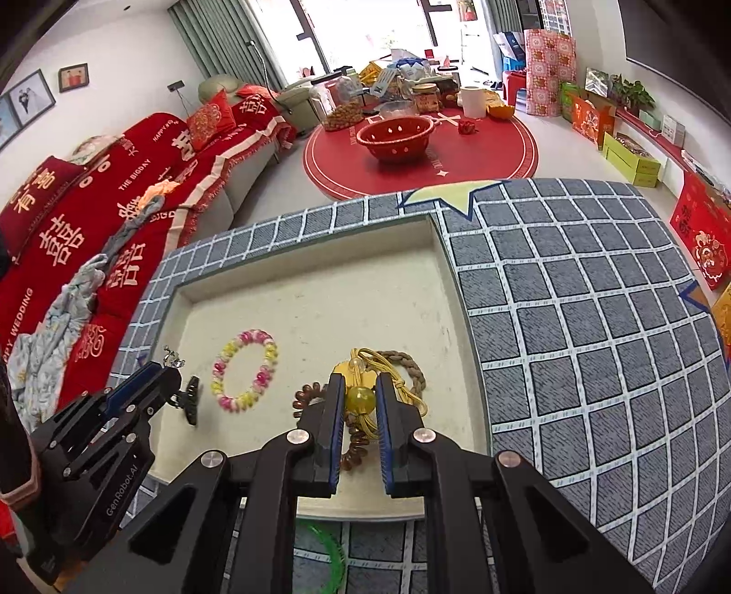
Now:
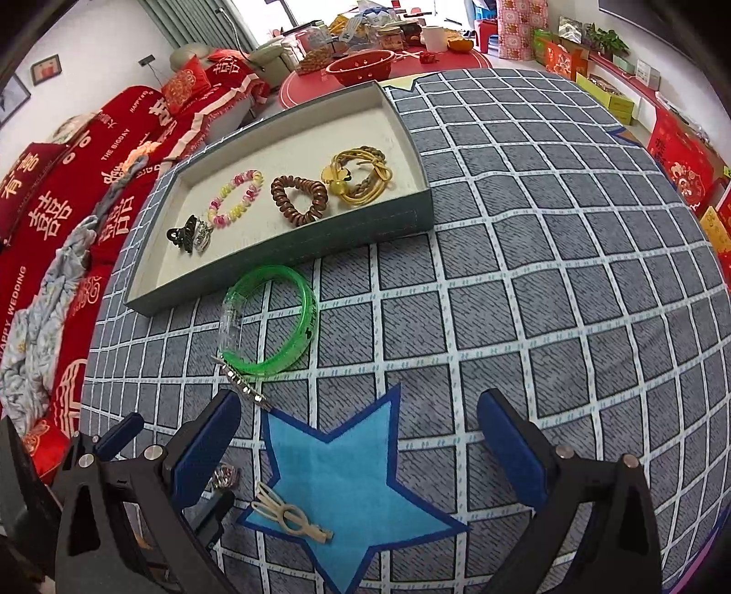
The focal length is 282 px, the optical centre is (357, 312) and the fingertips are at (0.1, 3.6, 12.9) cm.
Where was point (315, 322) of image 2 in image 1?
[344, 573]
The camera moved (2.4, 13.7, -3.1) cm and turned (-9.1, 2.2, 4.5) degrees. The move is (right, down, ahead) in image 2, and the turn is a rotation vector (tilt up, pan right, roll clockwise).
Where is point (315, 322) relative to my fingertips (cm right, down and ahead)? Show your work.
Match in image 1: (344, 573)
Lens distortion: too large to triangulate
Estimated depth ~ 17.4 cm
Right of the camera = (x - centre x) * depth / focal length = (315 - 357) * 17.4 / 282 = -2.6 cm
Down from the camera = (y - centre y) * depth / focal length = (322 - 312) * 17.4 / 282 = 0.6 cm
From the fingertips = (right, down, depth) - fingertips = (-2.6, 0.6, 17.4) - (0.1, 3.6, 12.9) = (-2.7, -3.0, 4.5) cm
Would the fingertips close on that exact spot? no
